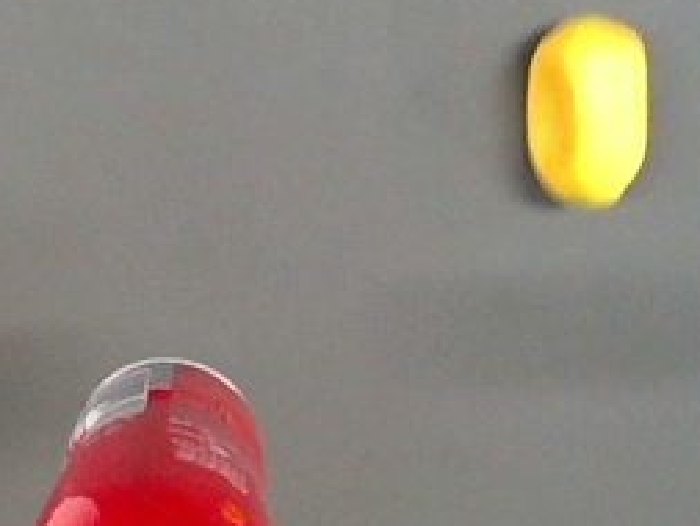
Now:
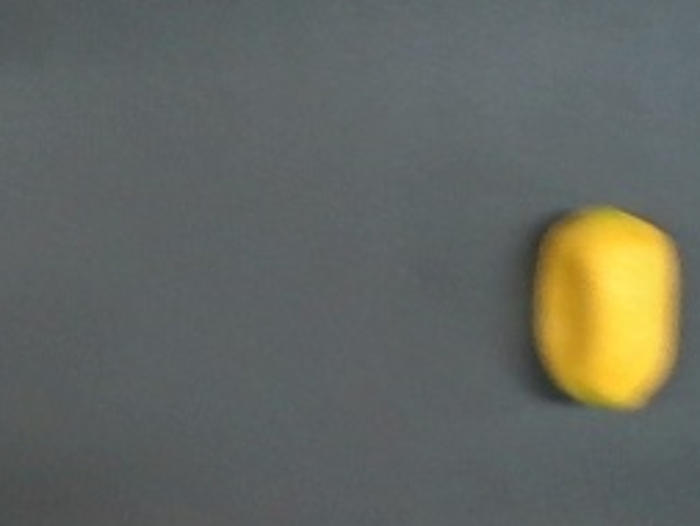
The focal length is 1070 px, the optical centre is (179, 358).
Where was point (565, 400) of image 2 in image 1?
[554, 203]
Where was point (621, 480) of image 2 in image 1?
[608, 274]
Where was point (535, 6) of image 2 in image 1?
out of view
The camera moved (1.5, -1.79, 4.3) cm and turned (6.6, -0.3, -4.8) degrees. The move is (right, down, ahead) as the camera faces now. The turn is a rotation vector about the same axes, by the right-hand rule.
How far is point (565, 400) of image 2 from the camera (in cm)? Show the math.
Match in image 1: (554, 203)
Lens distortion: small
With the camera's turn undone = (554, 203) rotated by (-6.6, 0.3, 4.8) degrees = (564, 359)
Disparity in y = 359 − 400 = -41 px
Pixels from centre = 359 − 358 = 1 px
Depth = (focal length × move down − pixels from centre × move ahead) ÷ disparity = (1070 × (-1.79) − 1 × 4.3) ÷ (-41) = (-1915.3 − 4.3) ÷ (-41) = -1919.6 ÷ (-41) = 46.8 cm
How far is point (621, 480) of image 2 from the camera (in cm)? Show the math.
Match in image 1: (608, 274)
Lens distortion: small
With the camera's turn undone = (608, 274) rotated by (-6.6, 0.3, 4.8) degrees = (615, 434)
Disparity in y = 434 − 480 = -46 px
Pixels from centre = 434 − 358 = 76 px
Depth = (focal length × move down − pixels from centre × move ahead) ÷ disparity = (1070 × (-1.79) − 76 × 4.3) ÷ (-46) = (-1915.3 − 326.8) ÷ (-46) = -2242.1 ÷ (-46) = 48.7 cm
